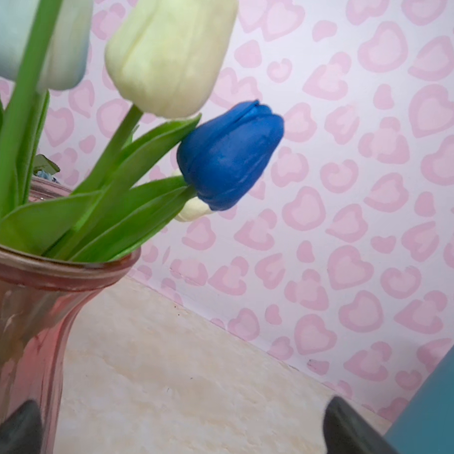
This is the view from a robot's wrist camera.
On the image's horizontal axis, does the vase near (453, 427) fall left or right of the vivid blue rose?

right

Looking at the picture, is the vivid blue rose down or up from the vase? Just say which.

up

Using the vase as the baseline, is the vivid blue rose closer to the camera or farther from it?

closer

